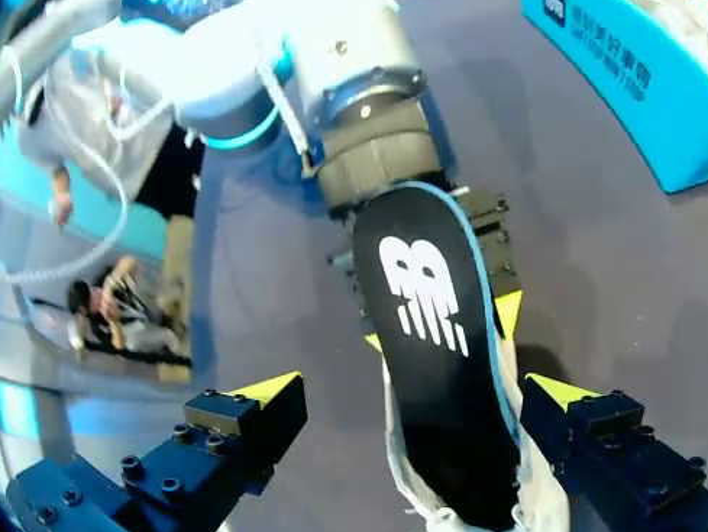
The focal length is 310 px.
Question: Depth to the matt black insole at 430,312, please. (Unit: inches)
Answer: About 5.2 inches.

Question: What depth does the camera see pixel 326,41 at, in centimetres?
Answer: About 17.0 centimetres.

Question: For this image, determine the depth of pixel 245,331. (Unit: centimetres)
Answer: About 36.7 centimetres.

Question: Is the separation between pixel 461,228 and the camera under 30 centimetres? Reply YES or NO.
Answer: YES.

